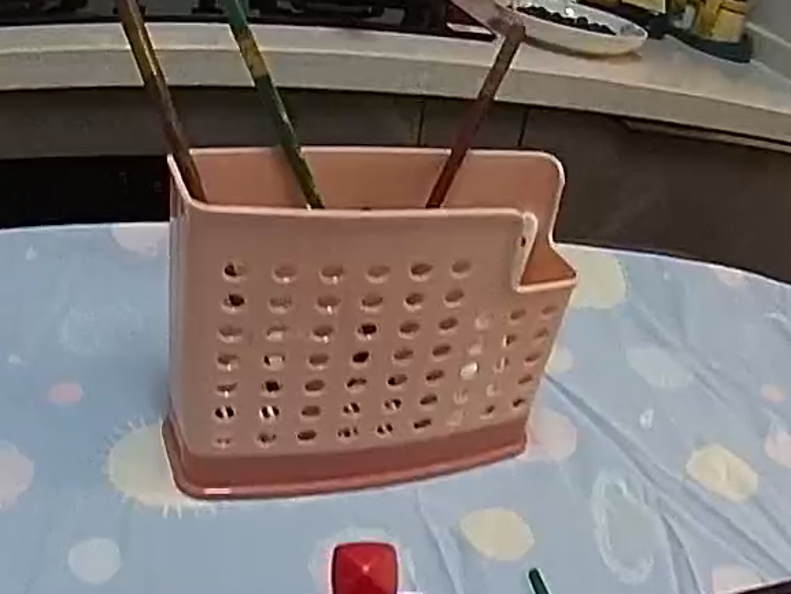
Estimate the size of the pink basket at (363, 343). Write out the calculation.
Physical span ≈ 15.8 cm
Opposite edges: (368, 149), (371, 486)
Apparent span = √((371 − 368)² + (486 − 149)²) = 337 px
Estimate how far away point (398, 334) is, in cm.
35.7
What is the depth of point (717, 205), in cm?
101.3
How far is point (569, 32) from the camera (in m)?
0.894
